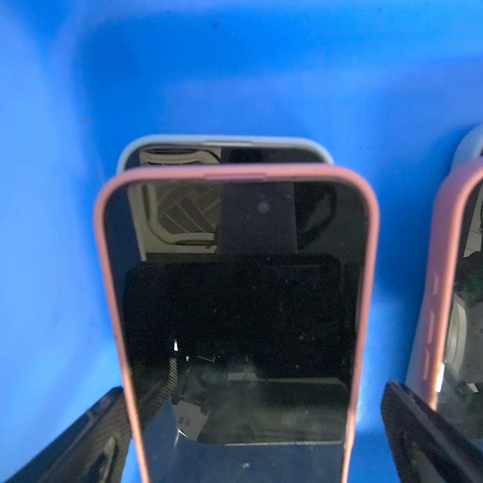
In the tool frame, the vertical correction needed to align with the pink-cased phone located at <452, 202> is 6.1 cm up.
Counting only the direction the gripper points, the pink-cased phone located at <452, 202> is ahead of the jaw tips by 1.7 cm.
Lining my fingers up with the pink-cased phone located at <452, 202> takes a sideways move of 6.3 cm right.
